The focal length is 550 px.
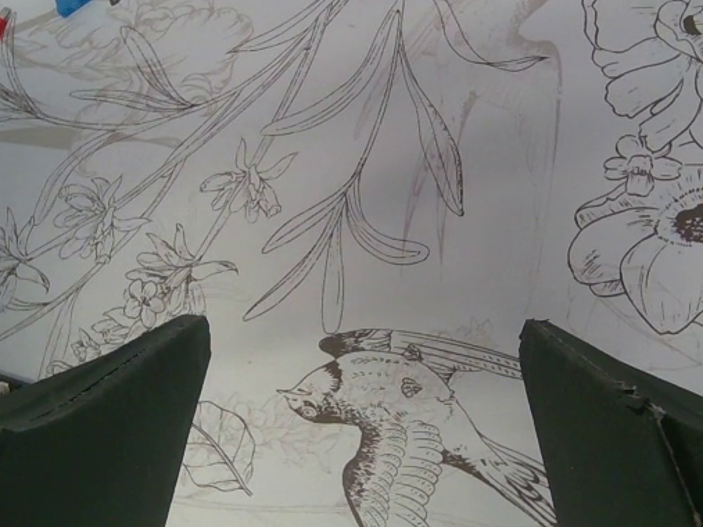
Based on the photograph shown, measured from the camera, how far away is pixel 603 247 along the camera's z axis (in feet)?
0.648

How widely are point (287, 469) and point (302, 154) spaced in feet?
0.427

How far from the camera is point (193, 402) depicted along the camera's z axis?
139 millimetres

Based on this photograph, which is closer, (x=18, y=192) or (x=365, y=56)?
(x=365, y=56)

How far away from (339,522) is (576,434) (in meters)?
0.129

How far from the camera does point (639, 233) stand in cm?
19.5

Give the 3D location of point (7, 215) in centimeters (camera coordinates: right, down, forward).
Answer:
(-17.1, -2.4, 27.5)

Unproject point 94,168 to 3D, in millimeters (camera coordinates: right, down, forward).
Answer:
(-123, -46, 265)

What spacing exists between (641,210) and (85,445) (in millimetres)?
191

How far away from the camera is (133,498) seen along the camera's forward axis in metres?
0.105

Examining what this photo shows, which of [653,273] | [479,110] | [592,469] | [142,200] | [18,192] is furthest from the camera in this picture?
[18,192]

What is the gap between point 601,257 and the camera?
19.7cm

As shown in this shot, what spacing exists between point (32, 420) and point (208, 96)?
203 millimetres

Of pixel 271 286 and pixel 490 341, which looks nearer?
pixel 490 341

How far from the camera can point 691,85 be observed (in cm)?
19.8

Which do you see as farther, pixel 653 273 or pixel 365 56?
pixel 365 56

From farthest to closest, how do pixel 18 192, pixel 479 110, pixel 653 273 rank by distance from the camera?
1. pixel 18 192
2. pixel 479 110
3. pixel 653 273

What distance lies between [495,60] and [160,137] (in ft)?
0.508

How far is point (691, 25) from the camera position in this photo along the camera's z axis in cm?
20.1

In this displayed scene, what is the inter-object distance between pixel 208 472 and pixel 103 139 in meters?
0.163

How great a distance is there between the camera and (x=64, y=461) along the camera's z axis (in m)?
0.081

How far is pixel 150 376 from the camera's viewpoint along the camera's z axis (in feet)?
0.366

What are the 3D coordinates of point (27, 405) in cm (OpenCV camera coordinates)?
(-5.0, 2.2, 8.5)
